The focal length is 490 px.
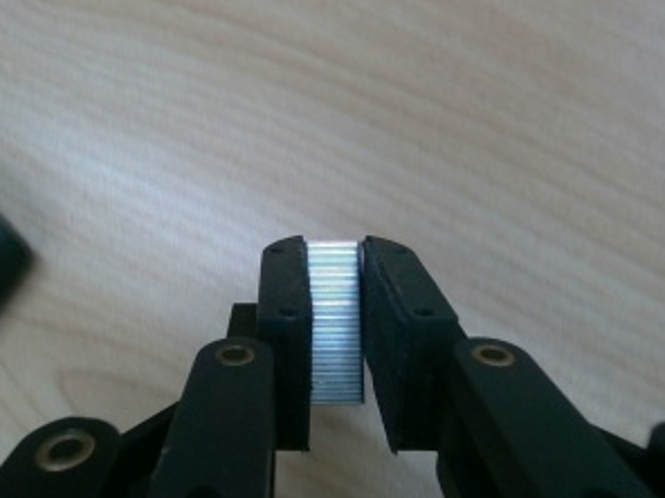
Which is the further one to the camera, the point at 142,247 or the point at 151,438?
the point at 142,247

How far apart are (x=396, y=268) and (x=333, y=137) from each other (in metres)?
0.070

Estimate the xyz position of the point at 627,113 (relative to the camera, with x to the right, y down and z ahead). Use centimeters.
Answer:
(9.1, -4.2, 15.9)

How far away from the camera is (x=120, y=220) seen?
0.136m

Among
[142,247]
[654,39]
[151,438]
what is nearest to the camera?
[151,438]

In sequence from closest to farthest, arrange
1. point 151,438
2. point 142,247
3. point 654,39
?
point 151,438
point 142,247
point 654,39

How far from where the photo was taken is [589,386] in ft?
0.436

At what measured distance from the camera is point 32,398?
120mm

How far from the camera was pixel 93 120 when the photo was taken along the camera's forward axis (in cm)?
14.4

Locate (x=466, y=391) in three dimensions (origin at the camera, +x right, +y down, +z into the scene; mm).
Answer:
(18, 19, 67)

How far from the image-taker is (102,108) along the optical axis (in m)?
0.146

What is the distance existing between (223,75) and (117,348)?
8.9 centimetres

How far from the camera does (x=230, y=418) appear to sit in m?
0.057

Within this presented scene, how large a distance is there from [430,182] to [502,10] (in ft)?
0.229

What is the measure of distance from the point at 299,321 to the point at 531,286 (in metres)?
0.088

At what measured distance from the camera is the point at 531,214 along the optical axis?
0.479 ft

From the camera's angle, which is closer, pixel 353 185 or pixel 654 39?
pixel 353 185

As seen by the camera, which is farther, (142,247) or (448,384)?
(142,247)

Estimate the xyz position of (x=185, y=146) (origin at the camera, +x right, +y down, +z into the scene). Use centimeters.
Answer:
(-4.5, -3.1, 14.4)

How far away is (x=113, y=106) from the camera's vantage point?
14.6cm

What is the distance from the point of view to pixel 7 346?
0.404ft

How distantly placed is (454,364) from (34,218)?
0.123 metres

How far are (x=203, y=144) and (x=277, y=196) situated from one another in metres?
0.028
